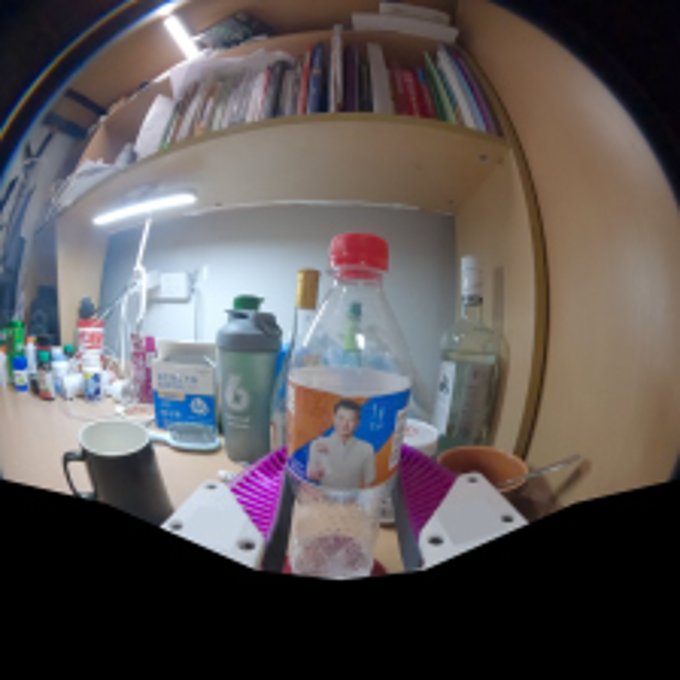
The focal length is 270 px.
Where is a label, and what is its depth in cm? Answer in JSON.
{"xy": [335, 441], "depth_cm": 9.2}
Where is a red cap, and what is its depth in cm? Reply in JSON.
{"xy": [368, 250], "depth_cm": 10.2}
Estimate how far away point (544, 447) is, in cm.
20.3
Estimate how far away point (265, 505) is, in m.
0.081
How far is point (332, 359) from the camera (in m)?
0.094
